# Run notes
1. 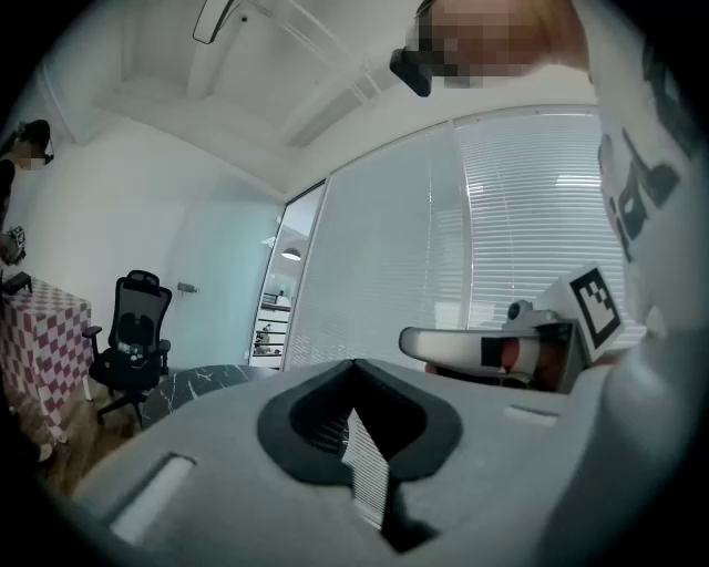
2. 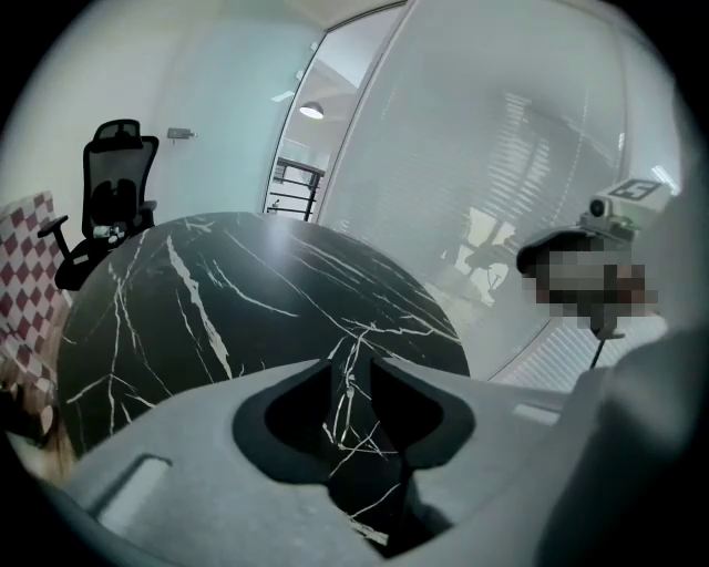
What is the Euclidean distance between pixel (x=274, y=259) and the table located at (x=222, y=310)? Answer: 0.177 m
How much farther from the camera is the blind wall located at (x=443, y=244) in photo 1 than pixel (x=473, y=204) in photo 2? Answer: 0.203 m
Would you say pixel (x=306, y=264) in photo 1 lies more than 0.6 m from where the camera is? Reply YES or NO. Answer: YES
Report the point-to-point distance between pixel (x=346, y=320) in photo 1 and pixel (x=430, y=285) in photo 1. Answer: 0.479 m
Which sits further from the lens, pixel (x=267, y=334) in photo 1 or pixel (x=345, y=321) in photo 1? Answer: pixel (x=267, y=334) in photo 1
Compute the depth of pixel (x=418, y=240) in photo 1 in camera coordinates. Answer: 0.750 m
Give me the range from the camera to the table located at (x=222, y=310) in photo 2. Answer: 0.202 m
